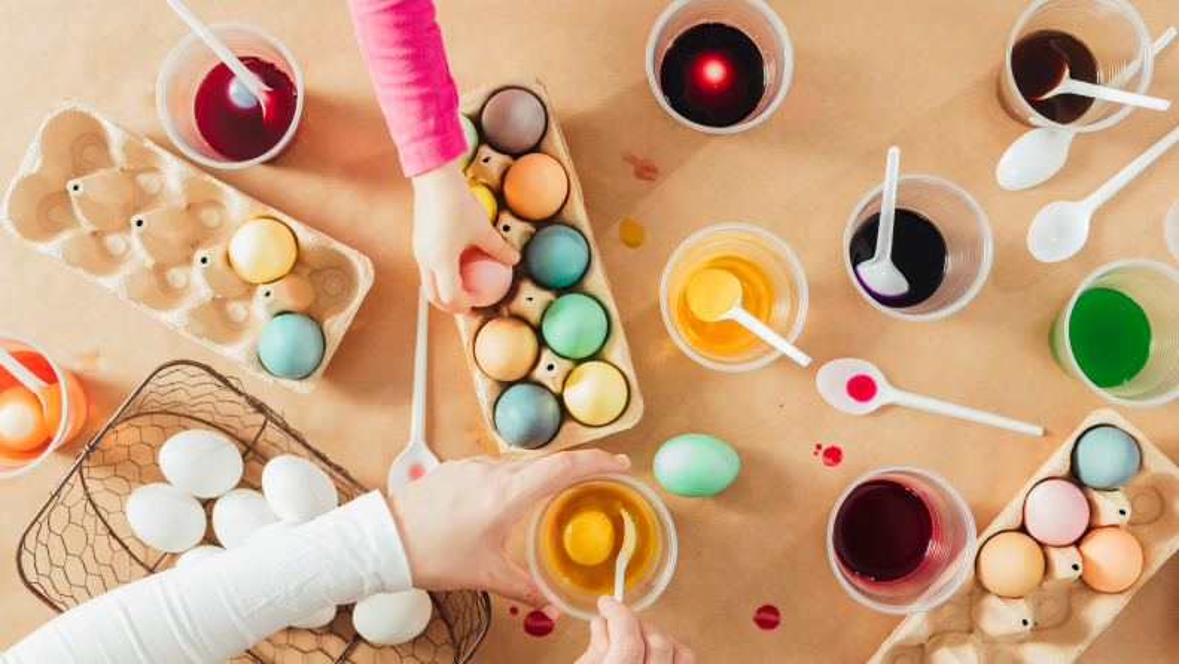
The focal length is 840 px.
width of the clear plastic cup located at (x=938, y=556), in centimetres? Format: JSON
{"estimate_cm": 8.9}

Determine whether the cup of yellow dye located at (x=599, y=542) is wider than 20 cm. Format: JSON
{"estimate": false}

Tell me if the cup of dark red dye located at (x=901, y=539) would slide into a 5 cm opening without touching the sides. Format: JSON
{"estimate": false}

